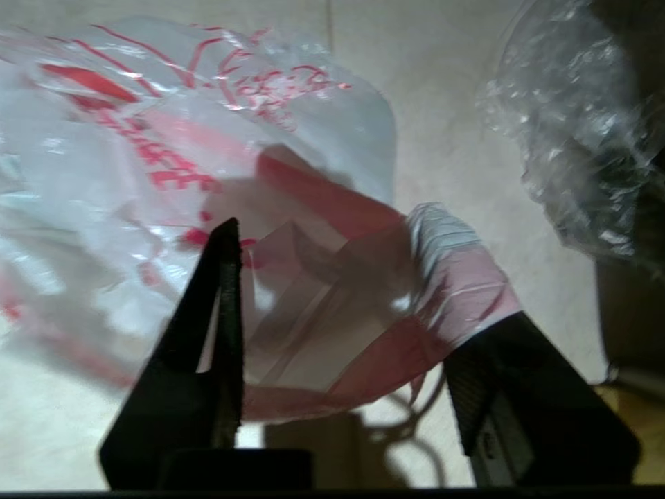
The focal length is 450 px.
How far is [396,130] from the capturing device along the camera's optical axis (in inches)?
14.99

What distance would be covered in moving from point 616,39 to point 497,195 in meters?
0.14

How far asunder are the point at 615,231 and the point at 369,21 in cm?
26.1

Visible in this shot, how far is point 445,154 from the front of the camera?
0.39 metres

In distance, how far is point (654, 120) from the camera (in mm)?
320

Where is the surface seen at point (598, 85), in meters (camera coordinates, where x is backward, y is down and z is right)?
(-0.334, -0.118, 0.190)

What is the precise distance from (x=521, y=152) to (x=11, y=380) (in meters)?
0.45

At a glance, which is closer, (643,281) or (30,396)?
(30,396)

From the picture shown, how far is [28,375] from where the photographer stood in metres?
0.32

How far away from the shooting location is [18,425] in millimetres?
320

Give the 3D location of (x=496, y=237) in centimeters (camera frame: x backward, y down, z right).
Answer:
(-39.4, -1.0, 13.9)

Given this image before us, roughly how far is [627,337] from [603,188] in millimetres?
143

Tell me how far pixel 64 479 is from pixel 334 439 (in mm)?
216

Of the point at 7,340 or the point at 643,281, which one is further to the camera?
the point at 643,281

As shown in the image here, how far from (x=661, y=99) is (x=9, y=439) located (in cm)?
53.2

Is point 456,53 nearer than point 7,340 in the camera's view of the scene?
No

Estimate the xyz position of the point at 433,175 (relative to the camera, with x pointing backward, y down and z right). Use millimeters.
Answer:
(-384, -62, 84)

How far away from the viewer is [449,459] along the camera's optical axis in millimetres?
372

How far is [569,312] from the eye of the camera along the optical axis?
39.6 cm

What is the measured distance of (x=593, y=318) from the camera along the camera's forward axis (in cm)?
39.8

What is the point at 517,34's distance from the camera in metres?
0.38
